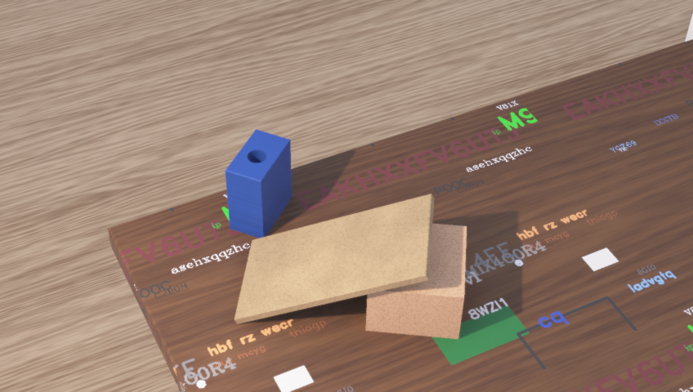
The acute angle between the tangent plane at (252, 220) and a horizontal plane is 90°.
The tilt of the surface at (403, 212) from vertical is 64°.
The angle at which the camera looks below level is 44°.
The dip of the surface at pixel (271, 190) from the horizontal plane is 90°.
